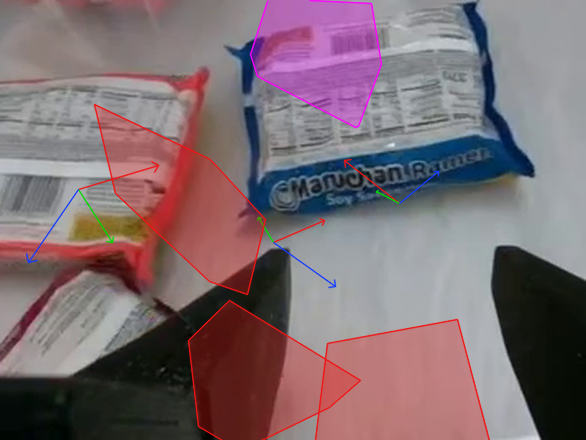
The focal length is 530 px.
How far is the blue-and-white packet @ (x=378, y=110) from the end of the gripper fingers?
The blue-and-white packet @ (x=378, y=110) sits 14.5 centimeters from the gripper's fingertips.

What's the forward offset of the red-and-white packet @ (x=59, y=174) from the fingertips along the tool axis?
Counting only the direction the gripper points, the red-and-white packet @ (x=59, y=174) is ahead of the jaw tips by 13.7 centimeters.

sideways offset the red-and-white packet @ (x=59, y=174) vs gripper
The side offset from the fingertips to the red-and-white packet @ (x=59, y=174) works out to 14.2 centimeters to the left.

